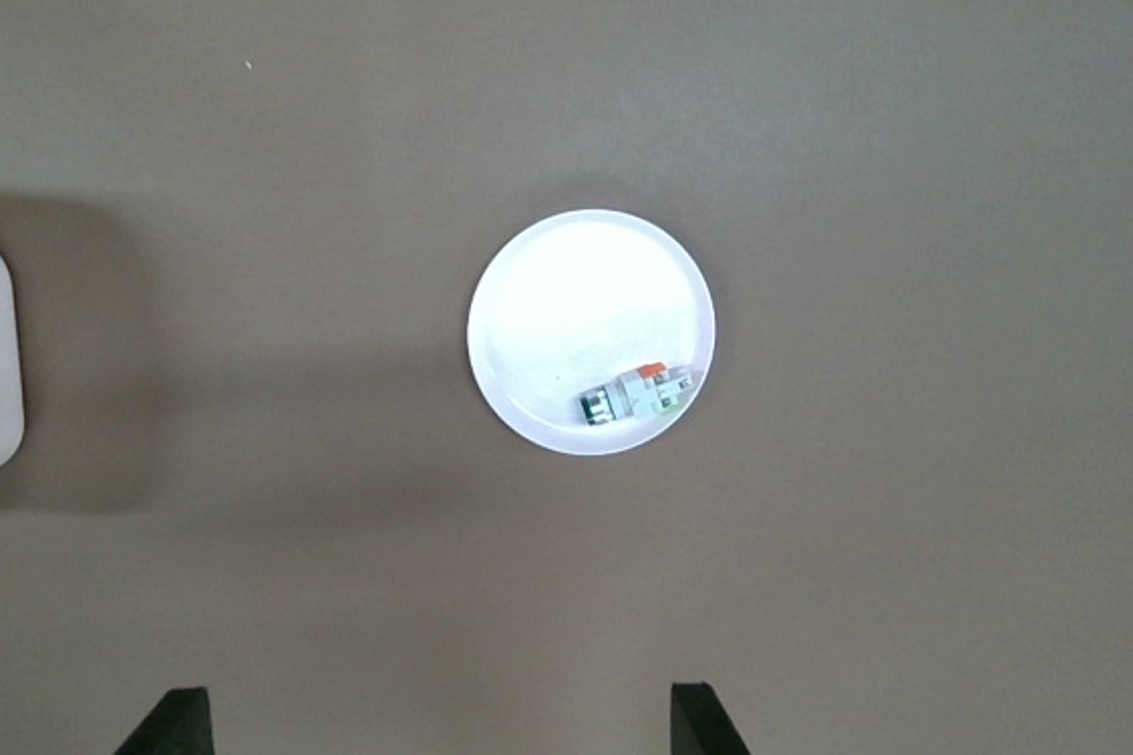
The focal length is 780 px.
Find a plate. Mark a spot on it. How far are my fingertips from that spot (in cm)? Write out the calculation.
Where the fingertips would meet: pixel (442, 699), depth ≈ 16.4 cm
Plate: pixel (594, 292), depth ≈ 59.0 cm
Ahead = object depth - fingertip depth = 59.0 - 16.4 = 42.6 cm
Right of the fingertips ≈ 8.7 cm
Down from the fingertips ≈ -15.3 cm
Straight-line distance = √(ahead² + right² + down²) = √(42.6² + 8.7² + (-15.3)²) = 46.1 cm
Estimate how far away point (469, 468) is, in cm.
62.9
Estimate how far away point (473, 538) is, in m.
0.642
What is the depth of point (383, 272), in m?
0.598
